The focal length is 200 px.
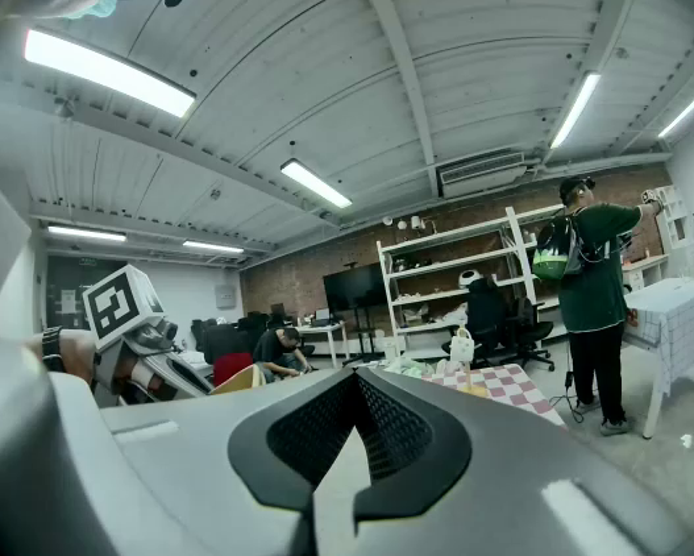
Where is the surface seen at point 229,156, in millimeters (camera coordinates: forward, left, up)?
(1798, 1290, 1310)

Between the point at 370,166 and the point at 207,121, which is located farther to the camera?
the point at 370,166

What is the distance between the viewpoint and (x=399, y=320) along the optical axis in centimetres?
329.8

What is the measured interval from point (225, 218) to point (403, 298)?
3.269 metres

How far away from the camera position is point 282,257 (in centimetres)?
489.4

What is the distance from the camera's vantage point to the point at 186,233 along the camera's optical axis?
3097mm

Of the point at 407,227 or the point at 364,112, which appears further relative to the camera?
the point at 407,227

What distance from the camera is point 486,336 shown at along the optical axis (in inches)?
68.42

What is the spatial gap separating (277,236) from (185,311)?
3073 mm

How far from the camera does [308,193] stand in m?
2.898

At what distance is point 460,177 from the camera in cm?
237.7

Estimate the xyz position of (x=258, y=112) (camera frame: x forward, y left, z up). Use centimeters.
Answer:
(136.9, 79.5, 144.0)

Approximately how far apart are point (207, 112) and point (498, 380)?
9.017ft

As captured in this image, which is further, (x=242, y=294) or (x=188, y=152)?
(x=242, y=294)

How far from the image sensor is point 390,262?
3.261m

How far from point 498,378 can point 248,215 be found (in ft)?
12.577

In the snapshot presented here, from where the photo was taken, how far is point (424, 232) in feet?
9.698

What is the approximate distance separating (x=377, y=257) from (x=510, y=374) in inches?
121.54

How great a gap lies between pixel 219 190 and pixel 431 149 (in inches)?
108.85

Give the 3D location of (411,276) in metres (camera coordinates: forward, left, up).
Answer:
(3.338, -1.119, 0.032)

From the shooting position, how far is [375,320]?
3621 mm

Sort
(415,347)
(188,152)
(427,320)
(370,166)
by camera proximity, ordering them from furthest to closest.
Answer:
(415,347), (427,320), (370,166), (188,152)

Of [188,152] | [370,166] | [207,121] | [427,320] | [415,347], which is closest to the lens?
[207,121]
